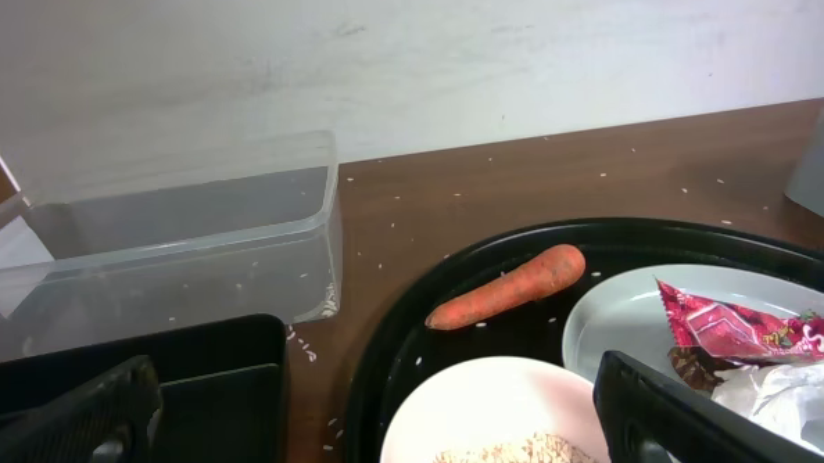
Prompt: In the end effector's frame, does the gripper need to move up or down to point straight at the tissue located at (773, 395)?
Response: Down.

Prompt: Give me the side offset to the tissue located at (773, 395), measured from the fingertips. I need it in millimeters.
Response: 188 millimeters to the right.

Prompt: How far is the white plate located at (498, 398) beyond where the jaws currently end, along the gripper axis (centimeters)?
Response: 10.0 centimeters.

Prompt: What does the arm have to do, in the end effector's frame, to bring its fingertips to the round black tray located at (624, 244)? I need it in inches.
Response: 8.1 inches to the right, then 4.5 inches down, then 10.2 inches forward.

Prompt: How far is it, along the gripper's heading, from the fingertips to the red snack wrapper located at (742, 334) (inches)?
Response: 4.9 inches.

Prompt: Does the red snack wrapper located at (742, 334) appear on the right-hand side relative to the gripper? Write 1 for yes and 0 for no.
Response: 1

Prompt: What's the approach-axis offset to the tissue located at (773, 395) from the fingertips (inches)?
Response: 3.3 inches.

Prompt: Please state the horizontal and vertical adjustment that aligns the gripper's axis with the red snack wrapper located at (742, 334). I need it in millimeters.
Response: 203 millimeters to the right, then 97 millimeters down.

